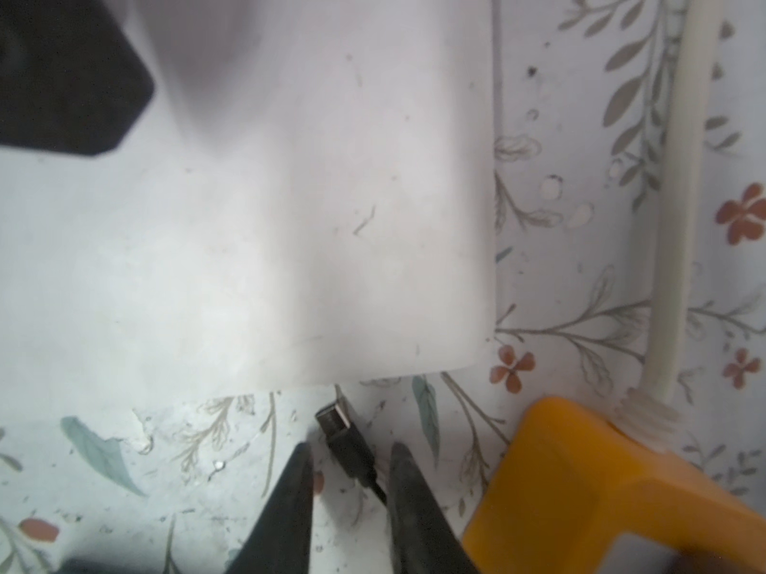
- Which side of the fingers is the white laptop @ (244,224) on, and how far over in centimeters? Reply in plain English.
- 2.6 cm left, approximately.
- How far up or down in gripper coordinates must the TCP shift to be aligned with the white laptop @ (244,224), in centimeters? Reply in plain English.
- Move the gripper 6.5 cm up.
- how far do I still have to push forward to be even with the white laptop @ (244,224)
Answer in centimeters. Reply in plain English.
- I'd say 1.2 cm.
